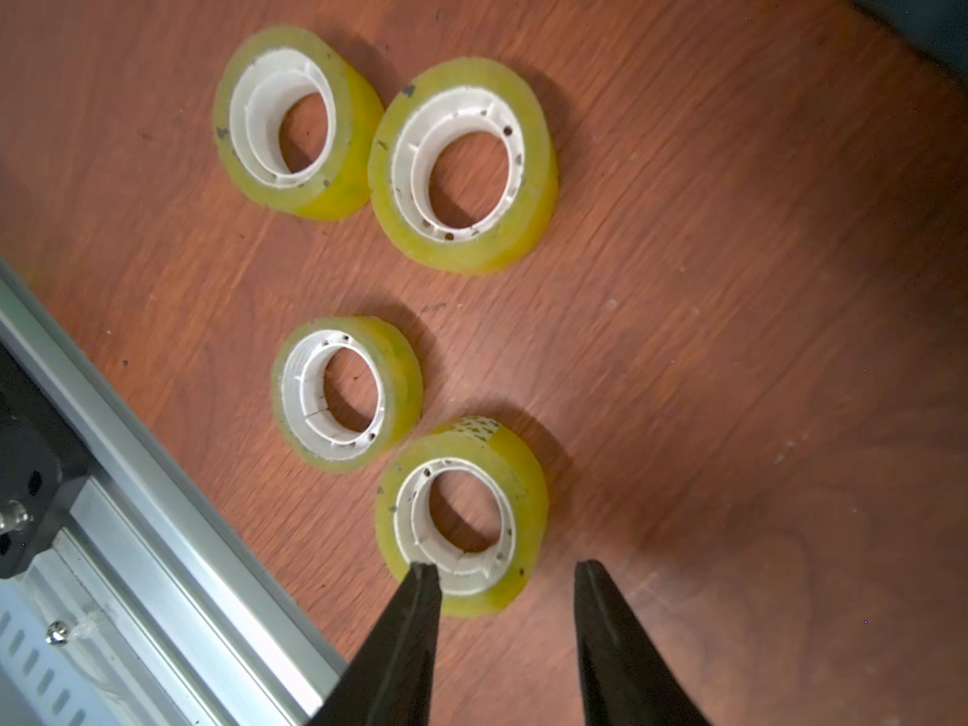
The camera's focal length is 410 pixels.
To be level with the yellowish tape roll at [478, 447], the gripper must still advance 23 millimetres.
In the plane perpendicular to the gripper's axis, the tool must move to align with the yellowish tape roll at [478, 447] by 10 millimetres left and 21 millimetres up.
